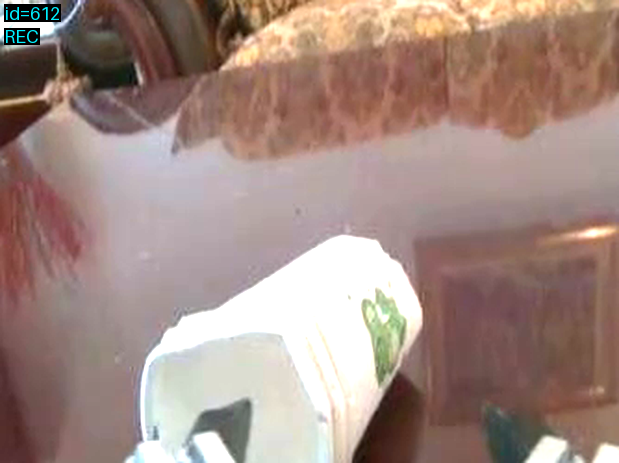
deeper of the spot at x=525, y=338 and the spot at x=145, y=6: The spot at x=145, y=6.
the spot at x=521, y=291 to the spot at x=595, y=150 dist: 18.5 cm.
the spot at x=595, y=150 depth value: 45.1 cm.
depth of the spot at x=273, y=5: 133.4 cm.
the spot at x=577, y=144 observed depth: 45.9 cm.
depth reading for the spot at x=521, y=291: 31.7 cm.
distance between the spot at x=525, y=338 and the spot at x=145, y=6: 107.4 cm.
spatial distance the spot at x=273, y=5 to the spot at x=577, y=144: 97.8 cm.
